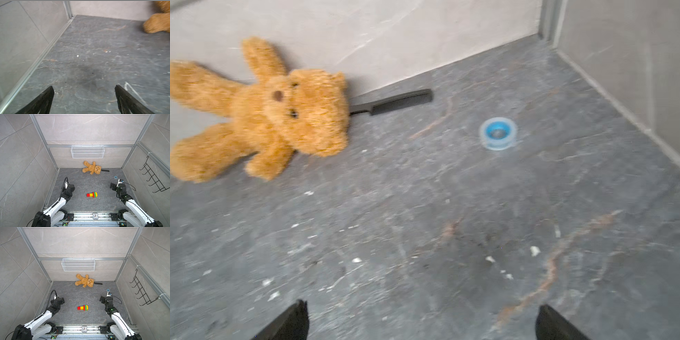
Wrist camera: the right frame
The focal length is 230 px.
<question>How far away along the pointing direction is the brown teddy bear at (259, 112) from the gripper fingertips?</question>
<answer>About 33.6 centimetres</answer>
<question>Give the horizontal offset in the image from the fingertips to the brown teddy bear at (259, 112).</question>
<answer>Left 28.2 centimetres</answer>
